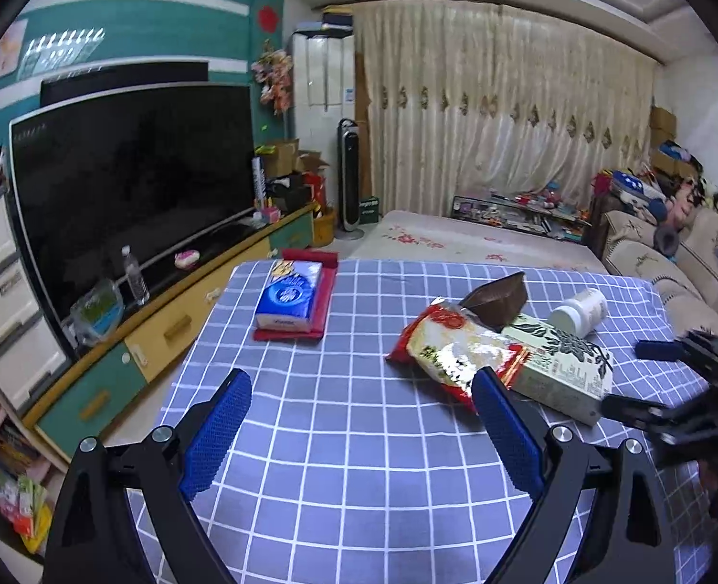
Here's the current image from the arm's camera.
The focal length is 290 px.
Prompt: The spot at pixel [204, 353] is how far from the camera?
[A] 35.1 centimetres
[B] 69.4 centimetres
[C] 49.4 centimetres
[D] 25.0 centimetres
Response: [D]

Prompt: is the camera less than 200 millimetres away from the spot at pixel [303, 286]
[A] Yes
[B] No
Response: [B]

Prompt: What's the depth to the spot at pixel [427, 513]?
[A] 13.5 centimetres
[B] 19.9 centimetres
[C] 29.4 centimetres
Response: [A]

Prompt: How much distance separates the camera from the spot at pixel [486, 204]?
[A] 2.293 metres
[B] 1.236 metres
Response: [A]

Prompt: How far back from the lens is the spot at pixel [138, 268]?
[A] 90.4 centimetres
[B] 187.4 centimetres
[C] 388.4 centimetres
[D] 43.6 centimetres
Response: [A]

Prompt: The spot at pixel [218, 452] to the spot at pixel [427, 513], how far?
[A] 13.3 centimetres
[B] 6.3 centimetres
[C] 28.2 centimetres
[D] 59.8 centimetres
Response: [A]

